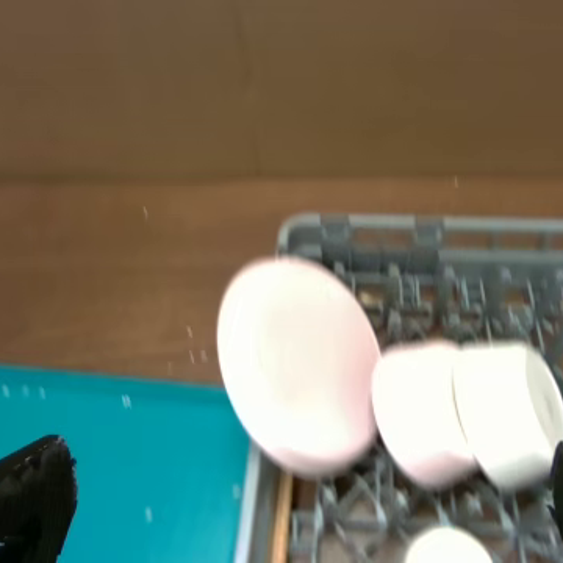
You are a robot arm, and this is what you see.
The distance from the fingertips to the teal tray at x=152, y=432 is 44.6 cm.
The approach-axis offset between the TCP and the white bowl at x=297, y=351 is 26.5 cm.
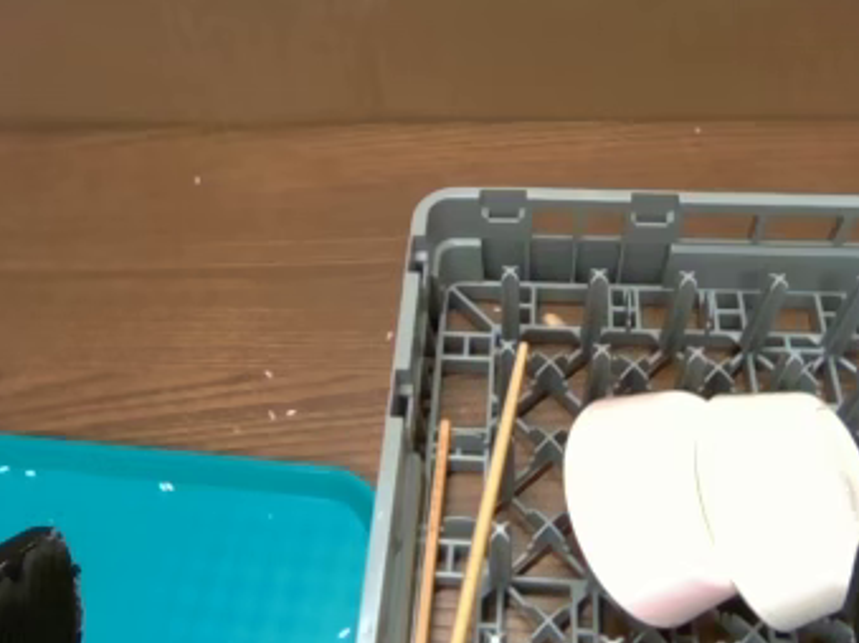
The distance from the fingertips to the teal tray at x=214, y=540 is 44.6 cm.
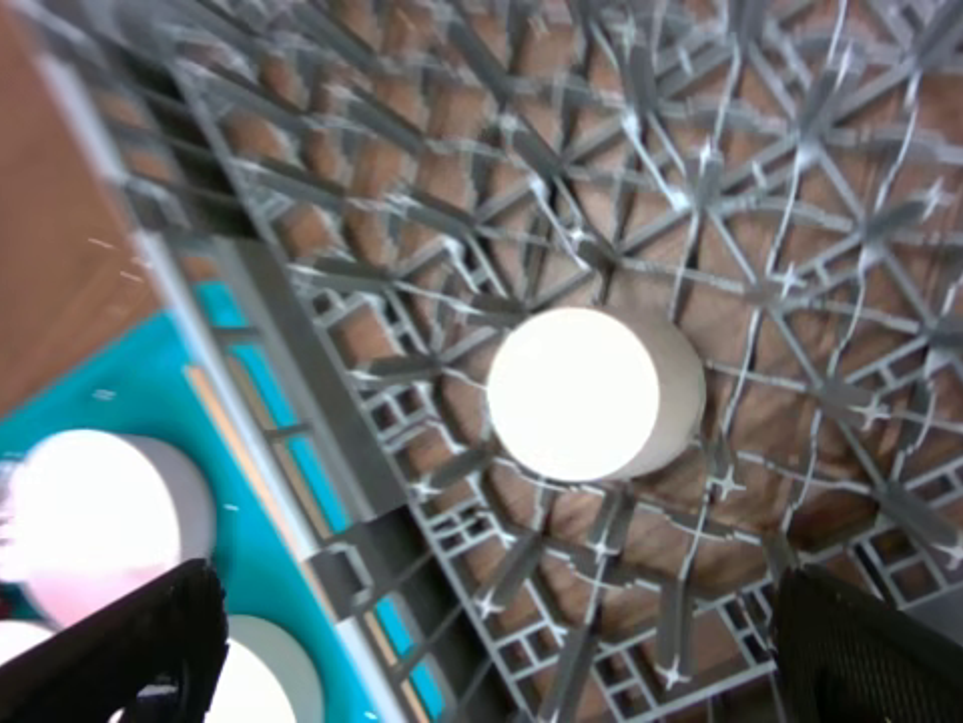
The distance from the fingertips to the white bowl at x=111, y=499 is 35.5 cm.
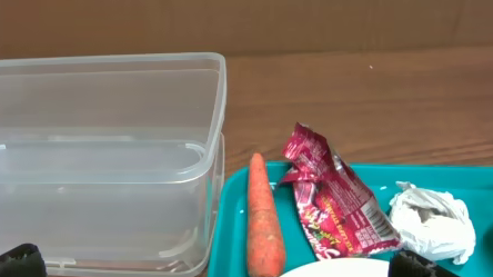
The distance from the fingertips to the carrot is 17.4 cm.
